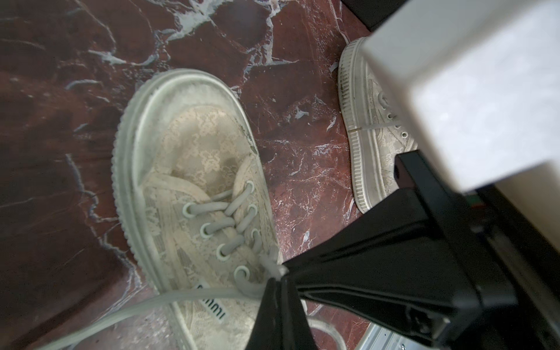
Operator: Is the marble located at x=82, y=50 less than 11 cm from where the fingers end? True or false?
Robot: false
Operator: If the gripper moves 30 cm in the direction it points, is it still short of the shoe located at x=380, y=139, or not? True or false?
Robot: false
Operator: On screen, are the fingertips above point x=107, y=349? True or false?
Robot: true
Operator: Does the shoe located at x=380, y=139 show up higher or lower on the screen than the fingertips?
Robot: higher
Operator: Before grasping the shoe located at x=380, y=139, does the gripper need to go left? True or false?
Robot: false
